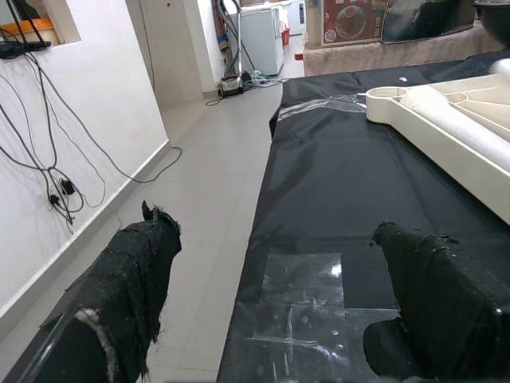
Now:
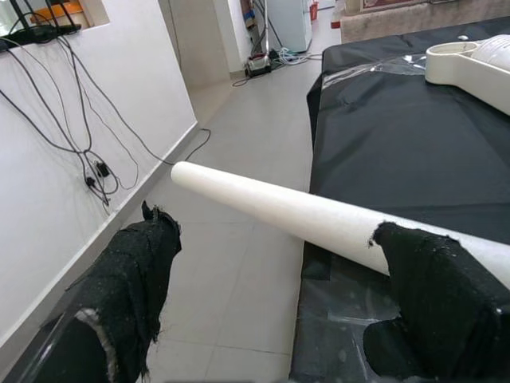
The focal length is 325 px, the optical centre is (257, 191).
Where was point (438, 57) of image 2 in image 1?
[374, 99]
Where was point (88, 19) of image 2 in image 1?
[58, 36]
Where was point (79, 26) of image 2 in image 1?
[48, 43]
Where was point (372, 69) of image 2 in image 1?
[322, 106]
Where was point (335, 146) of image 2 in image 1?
[279, 178]
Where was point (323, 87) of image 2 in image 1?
[279, 119]
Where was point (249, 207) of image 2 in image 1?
moved
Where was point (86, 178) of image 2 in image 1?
[49, 195]
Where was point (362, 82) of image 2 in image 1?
[312, 117]
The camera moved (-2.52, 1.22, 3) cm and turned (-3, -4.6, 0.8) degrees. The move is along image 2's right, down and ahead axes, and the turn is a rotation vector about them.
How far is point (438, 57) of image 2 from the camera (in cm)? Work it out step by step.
Match in image 1: (374, 99)
Lens distortion: small
Corrected for the turn = (374, 99) rotated by (3, 4.6, -0.8) degrees = (405, 75)
Shift in x = 405 - 438 = -33 px
Pixels from centre = 405 - 257 = 148 px
Depth = (focal length * move right - pixels from centre * move ahead) / shift = (325 * (-2.52) - 148 * 3) / (-33) = (-819 - 444) / (-33) = -1263 / (-33) = 38.3 cm
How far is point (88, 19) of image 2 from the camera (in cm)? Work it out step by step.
Match in image 1: (58, 36)
Lens distortion: small
Corrected for the turn = (58, 36) rotated by (3, 4.6, -0.8) degrees = (86, 25)
Shift in y = 25 - 19 = 6 px, too small to triangulate
Depth: about 140.2 cm
